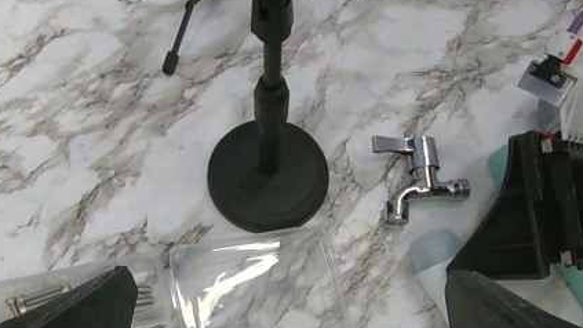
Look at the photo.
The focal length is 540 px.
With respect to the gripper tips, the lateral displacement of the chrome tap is 100 mm right.
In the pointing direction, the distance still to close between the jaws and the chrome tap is 285 mm.
